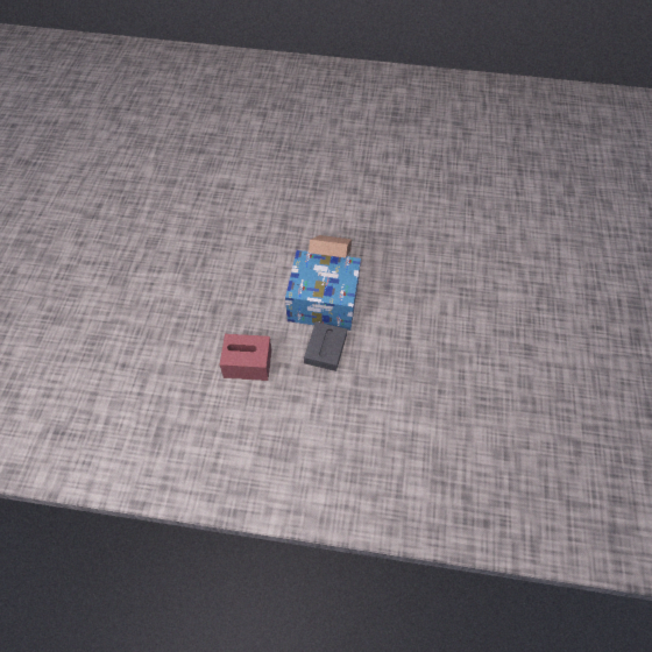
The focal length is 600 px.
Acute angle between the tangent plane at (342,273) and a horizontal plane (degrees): 0
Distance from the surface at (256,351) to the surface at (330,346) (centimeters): 11.1
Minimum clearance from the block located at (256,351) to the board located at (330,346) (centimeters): 5.1
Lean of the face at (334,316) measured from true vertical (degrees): 0
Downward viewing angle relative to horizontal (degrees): 58
